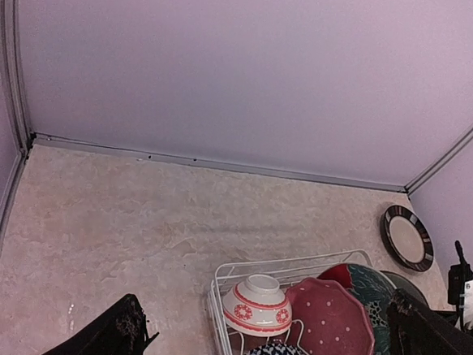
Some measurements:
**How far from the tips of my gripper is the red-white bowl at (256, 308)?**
Approx. 29.6 centimeters.

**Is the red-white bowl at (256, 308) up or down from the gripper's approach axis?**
Down.

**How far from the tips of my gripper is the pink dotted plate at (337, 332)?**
Approx. 33.7 centimeters.

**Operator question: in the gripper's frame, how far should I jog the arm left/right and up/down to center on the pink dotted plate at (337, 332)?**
Right by 11.0 centimeters; down by 27.9 centimeters.

